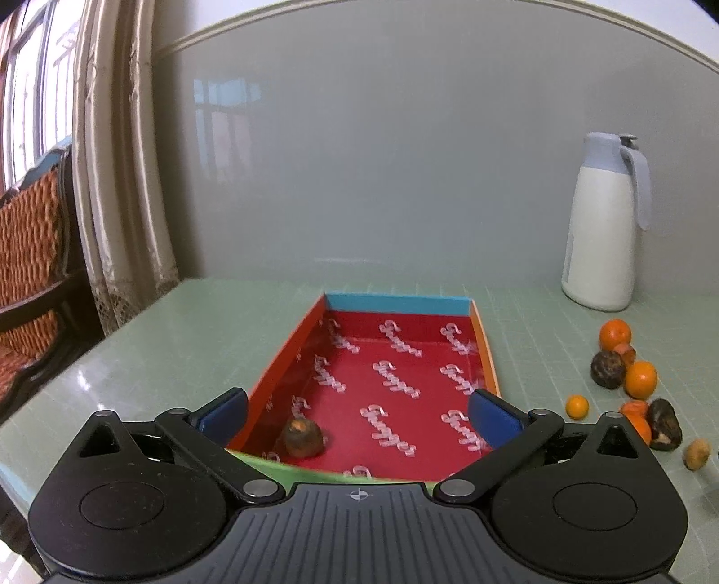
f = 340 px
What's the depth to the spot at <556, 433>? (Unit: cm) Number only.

7.8

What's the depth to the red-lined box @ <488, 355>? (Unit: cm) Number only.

23.9

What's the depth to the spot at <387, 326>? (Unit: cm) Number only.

36.2

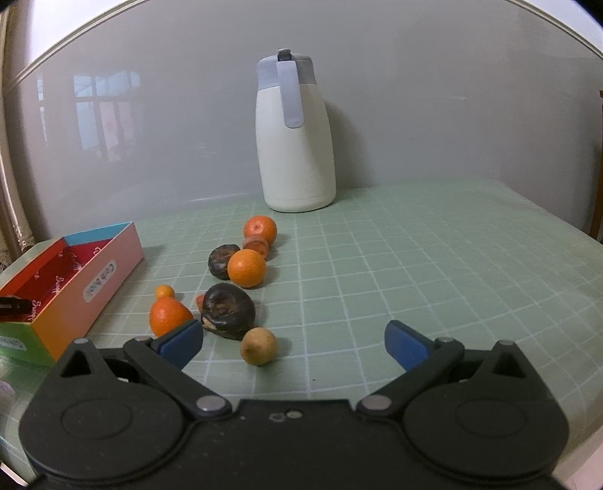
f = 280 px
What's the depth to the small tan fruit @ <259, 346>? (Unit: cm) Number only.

17.6

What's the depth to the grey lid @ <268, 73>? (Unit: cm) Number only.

35.3

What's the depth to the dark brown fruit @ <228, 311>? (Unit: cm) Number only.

20.7

